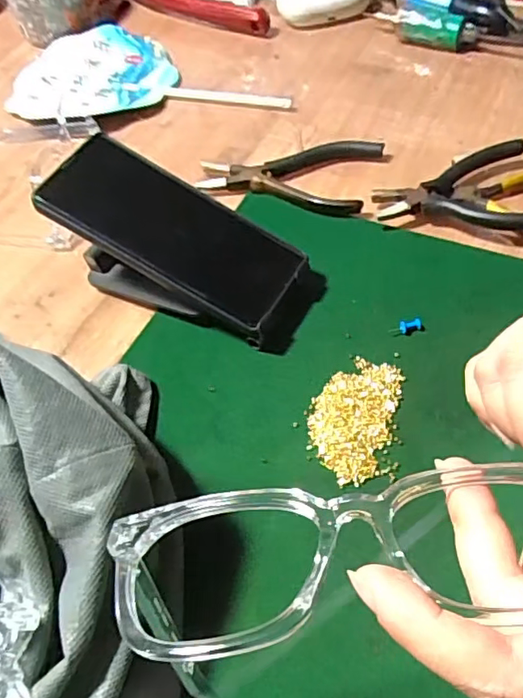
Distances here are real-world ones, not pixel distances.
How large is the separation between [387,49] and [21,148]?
1.162 ft

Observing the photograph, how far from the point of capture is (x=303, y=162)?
0.495 meters

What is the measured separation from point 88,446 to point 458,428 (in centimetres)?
20.4

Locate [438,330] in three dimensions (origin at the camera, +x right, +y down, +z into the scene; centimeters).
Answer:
(12.1, -0.6, 37.1)

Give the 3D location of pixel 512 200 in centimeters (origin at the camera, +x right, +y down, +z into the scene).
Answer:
(19.8, -10.5, 44.1)

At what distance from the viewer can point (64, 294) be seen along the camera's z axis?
451 mm

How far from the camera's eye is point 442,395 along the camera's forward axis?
33.6cm

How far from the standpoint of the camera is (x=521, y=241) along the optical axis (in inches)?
16.01

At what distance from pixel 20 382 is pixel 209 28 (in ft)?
1.737

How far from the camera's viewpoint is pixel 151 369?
392mm

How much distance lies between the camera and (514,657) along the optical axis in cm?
10.5

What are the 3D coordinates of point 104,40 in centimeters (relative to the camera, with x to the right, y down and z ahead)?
(-14.2, -28.1, 65.7)

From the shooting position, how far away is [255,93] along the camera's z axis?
0.573m

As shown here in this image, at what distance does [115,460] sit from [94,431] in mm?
16

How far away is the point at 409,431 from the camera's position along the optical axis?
32.4 cm

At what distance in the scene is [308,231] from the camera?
1.485 feet
